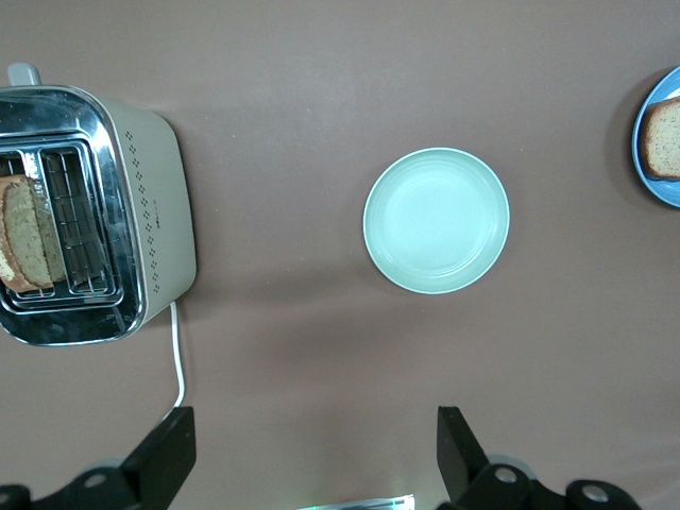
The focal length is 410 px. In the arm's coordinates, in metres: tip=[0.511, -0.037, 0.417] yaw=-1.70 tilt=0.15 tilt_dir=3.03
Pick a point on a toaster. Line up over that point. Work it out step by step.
Toaster: at (100, 159)
Going straight down, the gripper lands at: (334, 232)
Offset right in the picture: about -0.210 m
Offset up in the picture: about 0.106 m
Picture right, in the arm's axes = (cos(yaw), sin(yaw)) = (cos(-1.70), sin(-1.70)) = (-0.129, -0.992)
Picture up, in the arm's axes = (-sin(yaw), cos(yaw)) = (0.992, -0.129)
Move = offset right * picture right + offset up * picture up = -0.210 * (-0.129, -0.992) + 0.106 * (0.992, -0.129) = (0.132, 0.195) m
New position = tip + move = (0.511, -0.037) + (0.132, 0.195) = (0.643, 0.158) m
Length of the move = sqrt(0.132^2 + 0.195^2) = 0.235 m
Lined up to begin with (within 0.02 m)? 0.235 >= 0.02, so no
